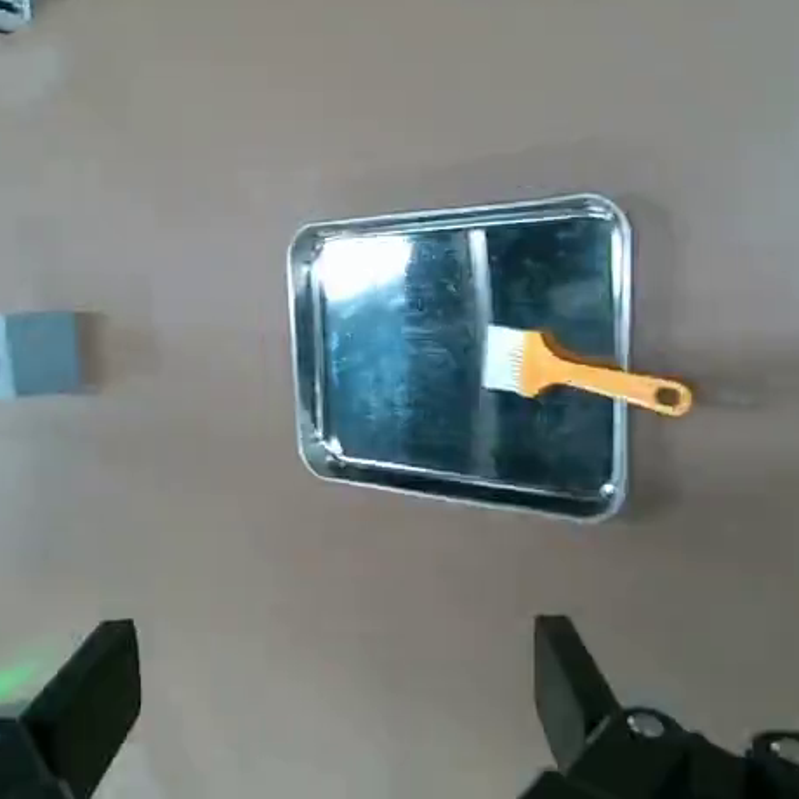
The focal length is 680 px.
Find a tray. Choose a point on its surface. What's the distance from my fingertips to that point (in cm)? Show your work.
Where the fingertips would meet: at (342, 620), depth ≈ 15.6 cm
Tray: at (398, 294), depth ≈ 50.6 cm
Forward = object depth − fingertip depth = 50.6 − 15.6 = 35.0 cm
Right of the fingertips ≈ 2.3 cm
Down from the fingertips ≈ -12.2 cm
Distance = √(forward² + right² + down²) = √(35.0² + 2.3² + (-12.2)²) = 37.1 cm
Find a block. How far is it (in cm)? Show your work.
Pixel: (19, 355)
Opposite edges: (18, 313), (25, 394)
Span in the image = √((25 − 18)² + (394 − 313)²) = 81 px
Real span ≈ 8.6 cm
Distance from the camera = focal length × real span / span in the image = 680 × 8.6 / 81 = 72.2 cm
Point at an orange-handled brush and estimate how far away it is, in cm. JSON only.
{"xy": [525, 365], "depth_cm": 44.8}
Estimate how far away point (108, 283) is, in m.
0.717
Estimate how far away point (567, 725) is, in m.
0.113
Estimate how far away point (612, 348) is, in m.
0.418
